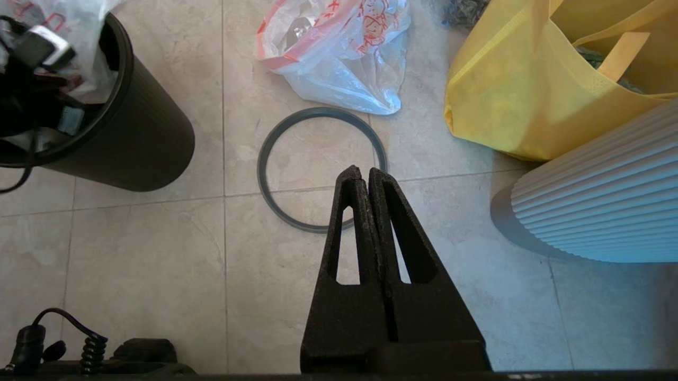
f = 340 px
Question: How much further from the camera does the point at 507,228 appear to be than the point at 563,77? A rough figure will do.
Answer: 204 mm

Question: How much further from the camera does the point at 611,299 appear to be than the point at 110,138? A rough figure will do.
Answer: 133 mm

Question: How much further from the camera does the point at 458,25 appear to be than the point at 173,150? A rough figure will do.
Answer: 103 mm

